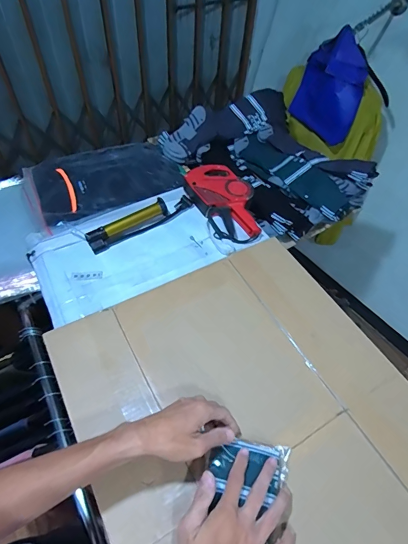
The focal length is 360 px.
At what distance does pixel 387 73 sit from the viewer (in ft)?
4.54

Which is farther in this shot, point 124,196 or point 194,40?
point 194,40

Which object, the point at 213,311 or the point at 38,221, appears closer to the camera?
the point at 213,311

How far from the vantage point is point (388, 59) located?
1365 mm

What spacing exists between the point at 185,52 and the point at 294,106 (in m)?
0.75

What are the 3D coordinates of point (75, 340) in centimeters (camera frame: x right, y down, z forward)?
(-22.3, 11.9, 62.0)

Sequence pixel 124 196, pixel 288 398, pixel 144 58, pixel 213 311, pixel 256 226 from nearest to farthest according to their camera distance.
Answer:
pixel 288 398 < pixel 213 311 < pixel 256 226 < pixel 124 196 < pixel 144 58

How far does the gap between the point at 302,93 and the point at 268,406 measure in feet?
4.16

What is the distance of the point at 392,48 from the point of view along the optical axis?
4.401ft

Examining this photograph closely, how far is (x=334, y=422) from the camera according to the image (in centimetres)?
55.3

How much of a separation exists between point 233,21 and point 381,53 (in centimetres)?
81.7

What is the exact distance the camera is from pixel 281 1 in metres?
1.61

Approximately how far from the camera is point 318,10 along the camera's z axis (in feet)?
4.89

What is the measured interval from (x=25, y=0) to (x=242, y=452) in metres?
1.80

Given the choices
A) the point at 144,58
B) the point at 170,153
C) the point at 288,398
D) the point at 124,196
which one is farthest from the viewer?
the point at 144,58

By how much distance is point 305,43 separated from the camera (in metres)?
1.59

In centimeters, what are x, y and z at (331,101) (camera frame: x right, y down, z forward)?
(46.1, -61.6, 128.6)

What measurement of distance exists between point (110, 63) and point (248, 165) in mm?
1036

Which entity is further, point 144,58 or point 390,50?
point 144,58

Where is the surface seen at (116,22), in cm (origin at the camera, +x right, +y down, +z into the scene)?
(-38.6, -109.9, 156.8)

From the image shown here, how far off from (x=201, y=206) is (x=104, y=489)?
585 mm

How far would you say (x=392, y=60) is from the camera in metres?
1.36

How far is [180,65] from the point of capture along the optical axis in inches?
73.30
